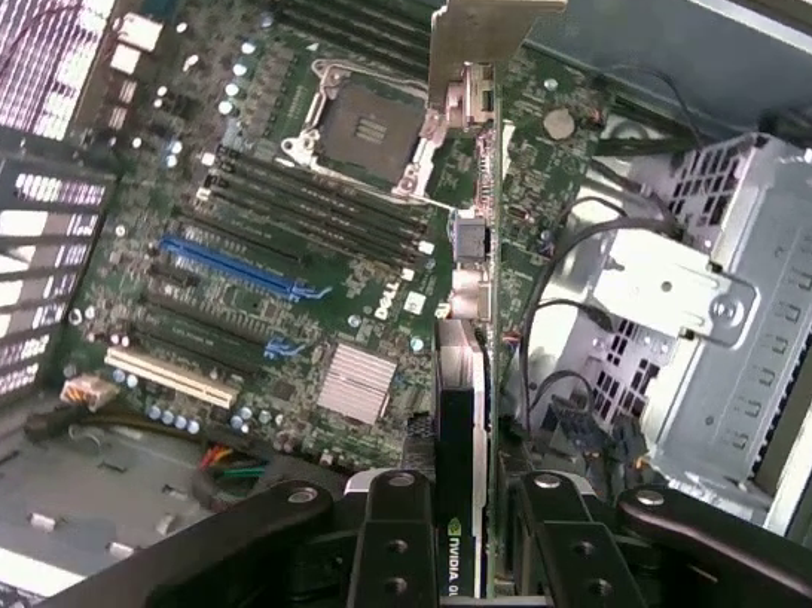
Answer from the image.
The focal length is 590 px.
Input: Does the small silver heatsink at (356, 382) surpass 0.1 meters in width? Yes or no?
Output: no
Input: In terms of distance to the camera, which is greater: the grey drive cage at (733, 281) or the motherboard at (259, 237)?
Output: the motherboard
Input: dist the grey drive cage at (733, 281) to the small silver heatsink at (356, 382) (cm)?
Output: roughly 23.6 centimeters
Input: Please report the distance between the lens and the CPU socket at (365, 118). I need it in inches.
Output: roughly 15.2 inches
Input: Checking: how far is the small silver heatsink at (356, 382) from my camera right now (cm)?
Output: roughly 38.6 centimeters
